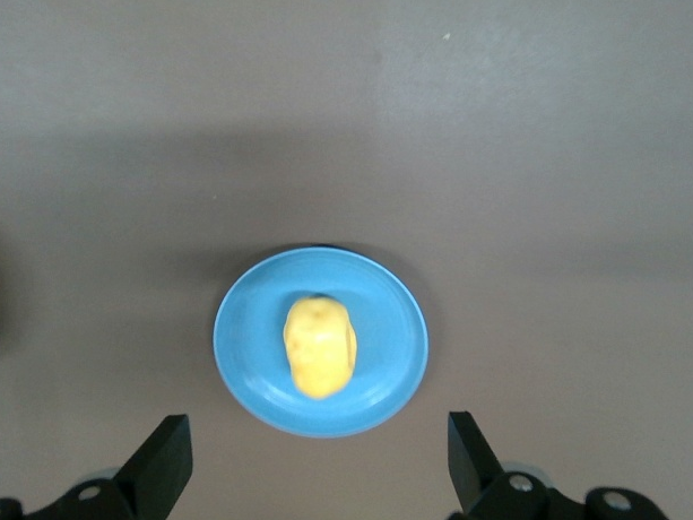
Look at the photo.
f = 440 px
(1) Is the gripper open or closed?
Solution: The gripper is open.
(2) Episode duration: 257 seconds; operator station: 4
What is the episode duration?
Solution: 257 seconds
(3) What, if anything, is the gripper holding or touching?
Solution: Nothing.
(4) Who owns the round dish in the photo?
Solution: Can't tell from the photo.
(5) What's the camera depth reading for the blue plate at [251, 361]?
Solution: 0.438 m
